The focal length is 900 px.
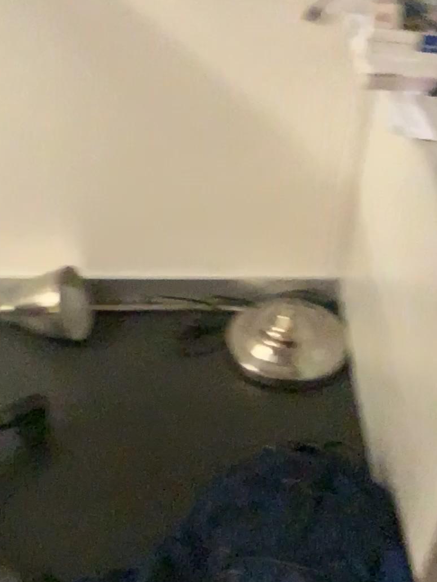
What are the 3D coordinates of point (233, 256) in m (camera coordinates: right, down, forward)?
(0.03, -0.07, 1.92)

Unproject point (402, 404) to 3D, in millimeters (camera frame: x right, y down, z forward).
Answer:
(319, 198, 1562)

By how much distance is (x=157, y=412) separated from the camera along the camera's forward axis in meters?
1.75

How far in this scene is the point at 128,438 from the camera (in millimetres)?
1694

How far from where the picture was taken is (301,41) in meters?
1.62

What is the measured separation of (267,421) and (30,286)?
588 millimetres

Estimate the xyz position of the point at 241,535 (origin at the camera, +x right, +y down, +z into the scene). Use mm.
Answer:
(36, 378, 1370)

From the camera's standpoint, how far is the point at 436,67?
5.00ft

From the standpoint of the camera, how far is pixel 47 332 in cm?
189

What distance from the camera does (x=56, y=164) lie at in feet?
5.82

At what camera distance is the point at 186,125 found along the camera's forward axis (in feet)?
5.66

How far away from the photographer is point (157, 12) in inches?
62.5

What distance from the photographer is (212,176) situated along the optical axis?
1.80 metres
